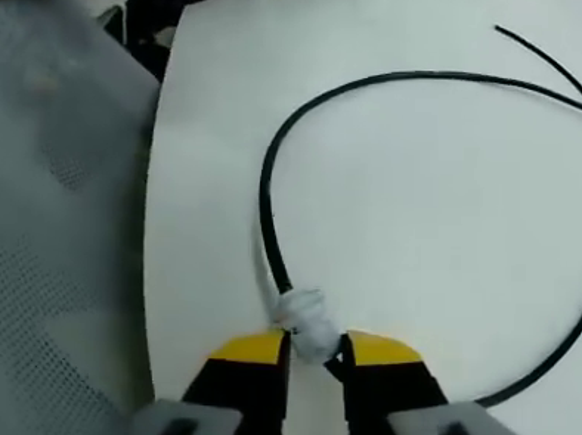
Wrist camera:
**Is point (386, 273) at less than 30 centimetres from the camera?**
yes

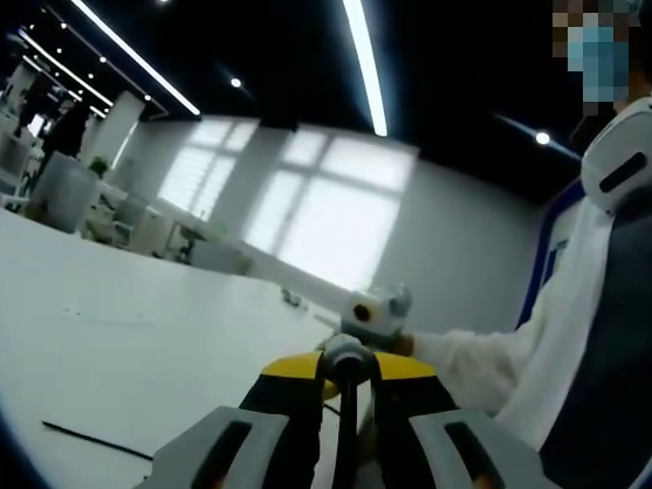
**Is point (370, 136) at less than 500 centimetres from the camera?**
yes

